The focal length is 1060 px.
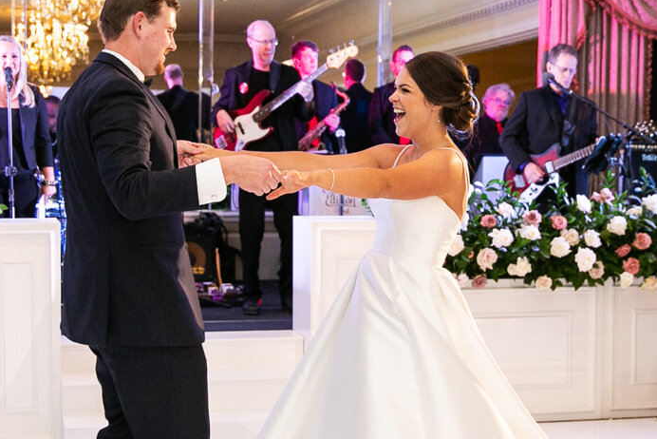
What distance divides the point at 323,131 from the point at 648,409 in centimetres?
289

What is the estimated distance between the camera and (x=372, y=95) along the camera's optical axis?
27.1 ft

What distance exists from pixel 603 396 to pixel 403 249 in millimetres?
2909

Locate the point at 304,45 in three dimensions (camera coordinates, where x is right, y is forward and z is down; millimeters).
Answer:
(-175, 7495, -1240)

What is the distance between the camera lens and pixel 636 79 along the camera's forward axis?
9.16 metres

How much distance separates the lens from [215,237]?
299 inches

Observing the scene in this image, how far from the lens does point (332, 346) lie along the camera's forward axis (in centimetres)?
308

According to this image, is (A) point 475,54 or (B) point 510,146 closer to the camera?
(B) point 510,146

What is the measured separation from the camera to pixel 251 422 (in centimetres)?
487

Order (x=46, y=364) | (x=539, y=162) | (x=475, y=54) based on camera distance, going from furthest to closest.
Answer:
(x=475, y=54) → (x=539, y=162) → (x=46, y=364)

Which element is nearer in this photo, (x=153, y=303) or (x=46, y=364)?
(x=153, y=303)

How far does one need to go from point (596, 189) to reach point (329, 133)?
9.09ft

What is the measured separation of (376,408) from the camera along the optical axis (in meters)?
2.86

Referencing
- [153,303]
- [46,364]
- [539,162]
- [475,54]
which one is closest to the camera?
[153,303]

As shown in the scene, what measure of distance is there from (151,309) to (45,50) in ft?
20.8

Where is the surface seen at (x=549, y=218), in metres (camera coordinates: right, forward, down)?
(1.14, 5.54, -0.01)

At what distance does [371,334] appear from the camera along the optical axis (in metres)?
2.94

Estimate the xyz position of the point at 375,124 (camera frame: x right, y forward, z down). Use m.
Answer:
(0.35, 8.05, -0.72)

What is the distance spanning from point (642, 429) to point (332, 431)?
2.97 metres

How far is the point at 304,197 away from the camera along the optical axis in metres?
6.48

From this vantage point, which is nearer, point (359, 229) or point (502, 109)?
point (359, 229)

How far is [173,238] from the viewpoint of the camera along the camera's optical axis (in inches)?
105

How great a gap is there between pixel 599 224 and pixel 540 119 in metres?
1.82
